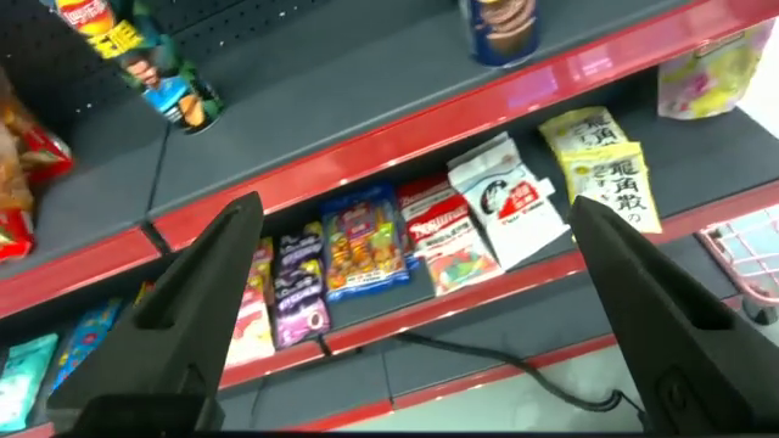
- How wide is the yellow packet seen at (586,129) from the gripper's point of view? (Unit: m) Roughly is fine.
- 0.13 m.
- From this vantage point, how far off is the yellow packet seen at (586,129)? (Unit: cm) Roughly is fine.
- 78 cm.
